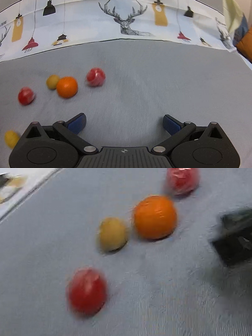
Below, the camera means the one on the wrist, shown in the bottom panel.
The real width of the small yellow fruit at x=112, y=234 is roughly 1.0 inches.
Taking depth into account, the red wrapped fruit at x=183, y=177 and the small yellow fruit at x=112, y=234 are 3.1 inches apart.
